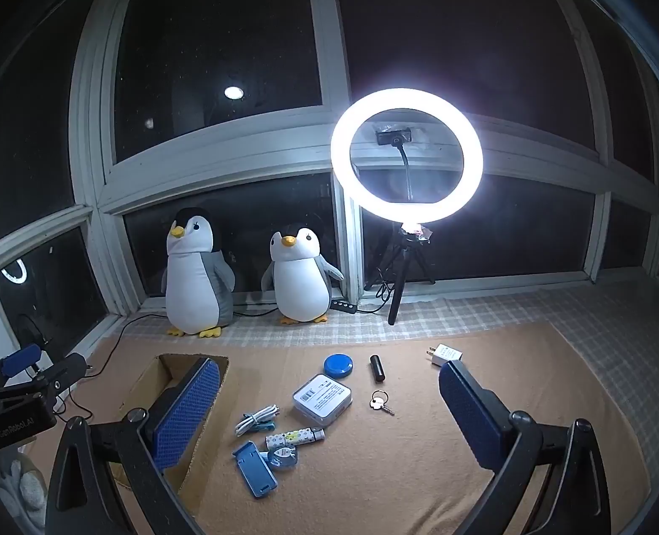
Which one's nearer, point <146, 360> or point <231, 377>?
Point <231, 377>
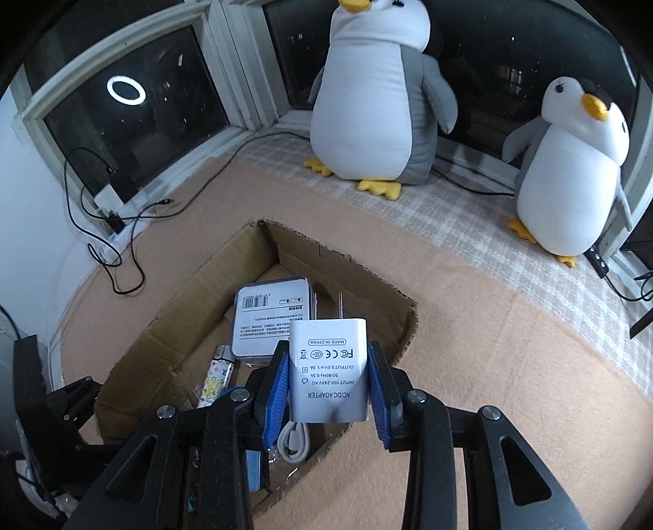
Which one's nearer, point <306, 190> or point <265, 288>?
Point <265, 288>
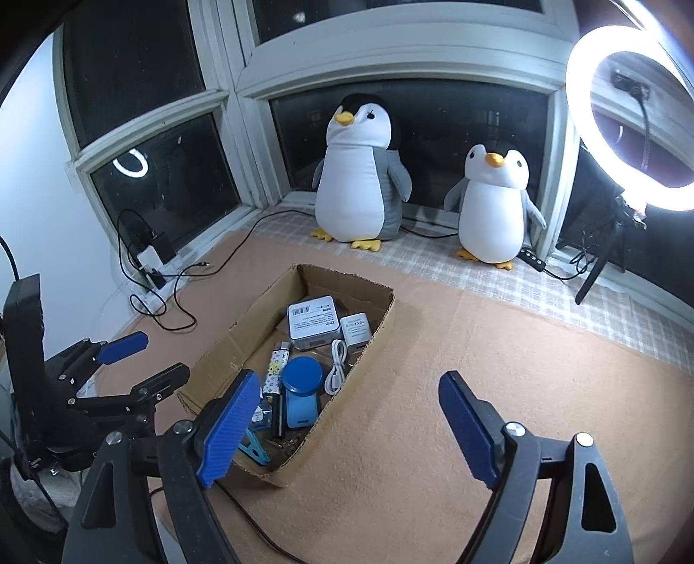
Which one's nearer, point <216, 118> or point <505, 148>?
Point <505, 148>
